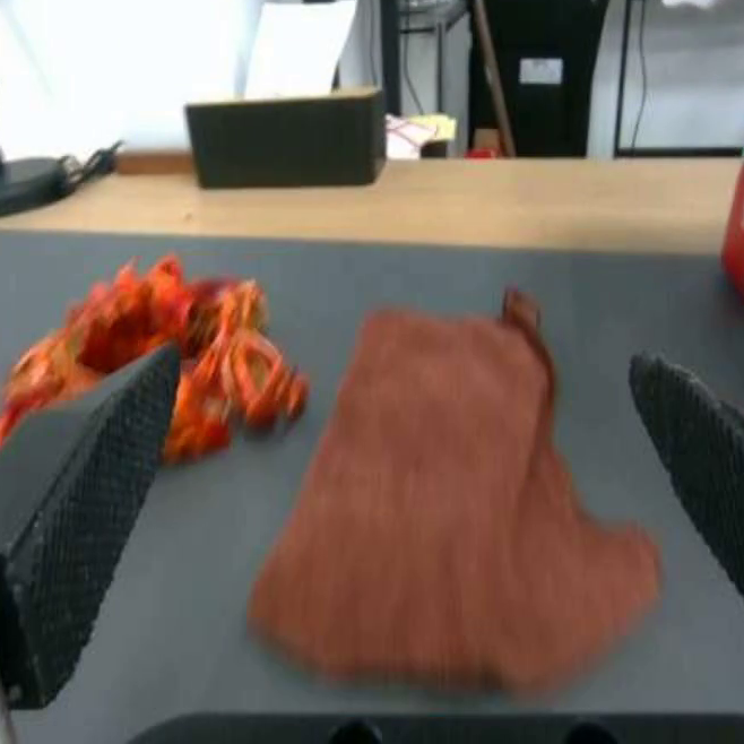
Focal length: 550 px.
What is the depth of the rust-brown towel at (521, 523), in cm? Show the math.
Actual span ≈ 15.4 cm
Endpoints: (320, 439), (658, 581)
Apparent span = √((658 - 320)² + (581 - 439)²) = 367 px
Distance from the camera = focal length · actual span / apparent span = 550 · 15.4 / 367 = 23.1 cm
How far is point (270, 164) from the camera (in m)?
0.684
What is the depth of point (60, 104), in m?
0.852
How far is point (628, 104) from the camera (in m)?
2.547
